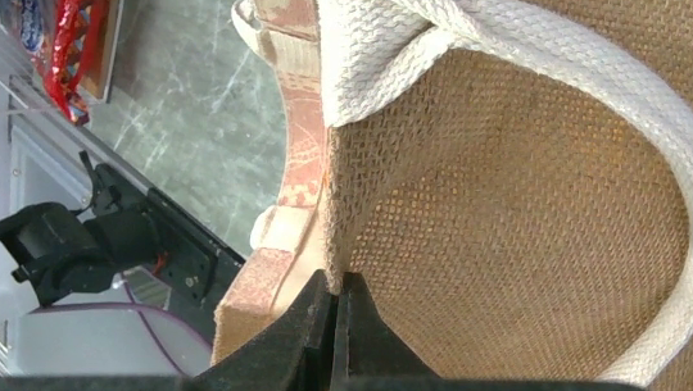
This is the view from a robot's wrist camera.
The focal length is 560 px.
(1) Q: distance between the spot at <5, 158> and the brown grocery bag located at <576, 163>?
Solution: I get 826mm.
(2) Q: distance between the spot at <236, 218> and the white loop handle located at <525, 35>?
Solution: I get 448mm.
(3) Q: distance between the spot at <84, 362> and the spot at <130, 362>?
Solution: I get 127mm.
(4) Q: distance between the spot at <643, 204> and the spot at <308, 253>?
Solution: I get 218mm.
